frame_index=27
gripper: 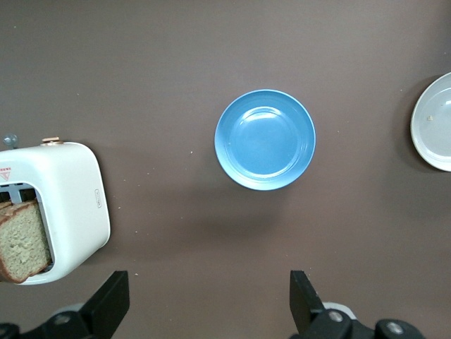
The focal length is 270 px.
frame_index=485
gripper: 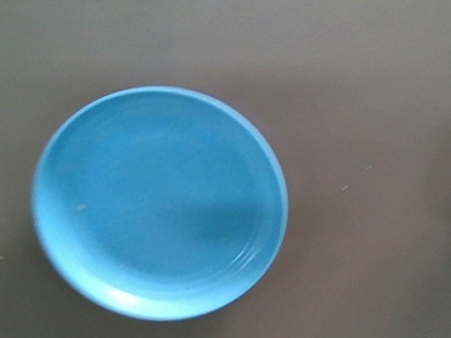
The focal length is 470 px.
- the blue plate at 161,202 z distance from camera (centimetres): 39
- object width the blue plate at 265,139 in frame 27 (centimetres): 20
